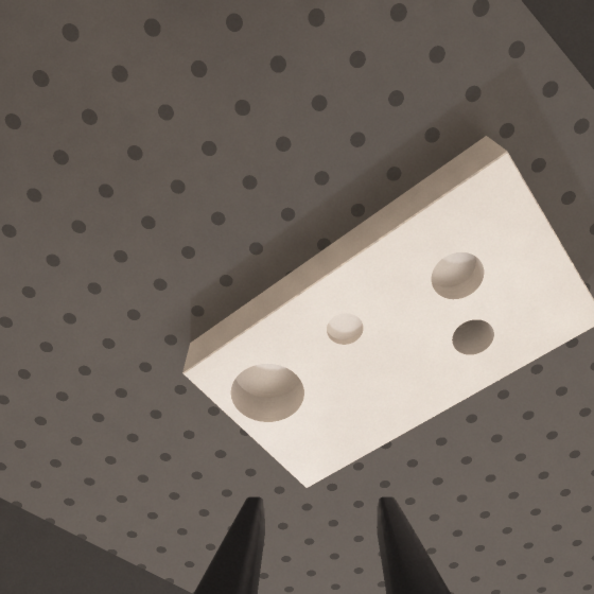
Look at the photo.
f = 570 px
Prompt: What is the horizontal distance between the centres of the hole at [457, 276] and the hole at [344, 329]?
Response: 1.9 inches

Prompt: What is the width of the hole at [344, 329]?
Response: 0.6 inches

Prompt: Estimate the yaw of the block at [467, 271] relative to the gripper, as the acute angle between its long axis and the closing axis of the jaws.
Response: 36 degrees

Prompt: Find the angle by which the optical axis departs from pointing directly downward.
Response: 29 degrees

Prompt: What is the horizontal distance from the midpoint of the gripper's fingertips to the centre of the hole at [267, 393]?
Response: 1.2 inches

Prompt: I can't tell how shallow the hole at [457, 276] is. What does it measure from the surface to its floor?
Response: 0.4 inches

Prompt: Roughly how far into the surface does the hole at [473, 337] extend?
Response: 0.8 inches

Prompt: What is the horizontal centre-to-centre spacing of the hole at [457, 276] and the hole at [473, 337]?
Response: 1.2 inches

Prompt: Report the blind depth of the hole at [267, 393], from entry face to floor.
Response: 0.7 inches

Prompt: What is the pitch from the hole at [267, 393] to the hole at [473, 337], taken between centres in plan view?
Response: 3.6 inches

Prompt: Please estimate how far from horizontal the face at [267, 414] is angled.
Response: 90 degrees

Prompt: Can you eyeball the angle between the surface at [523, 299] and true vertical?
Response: 90 degrees

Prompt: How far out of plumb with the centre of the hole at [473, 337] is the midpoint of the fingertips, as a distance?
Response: 2.7 inches

